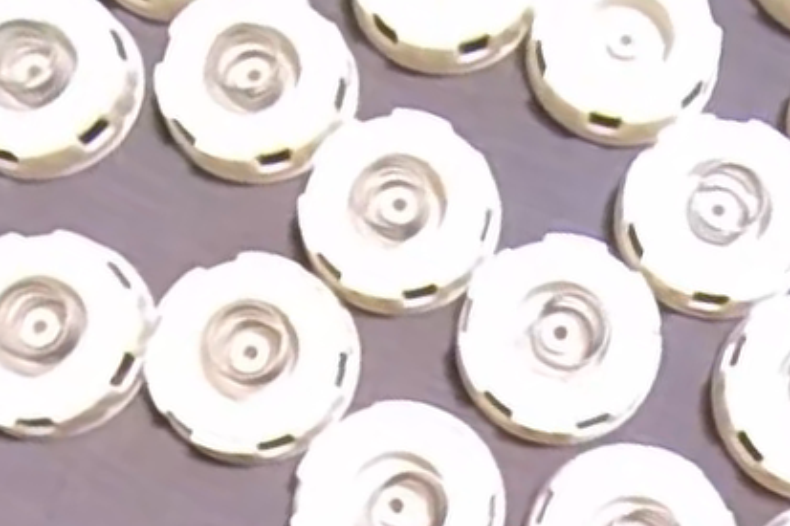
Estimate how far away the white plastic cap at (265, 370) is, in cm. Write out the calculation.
Opposite edges: (145, 356), (360, 356)
Real size: about 6.6 cm
Size in pixels = 360 - 145 = 215 px
Focal length: about 1290 px
Depth = focal length * real size / size in pixels = 1290 * 6.6 / 215 = 39.6 cm
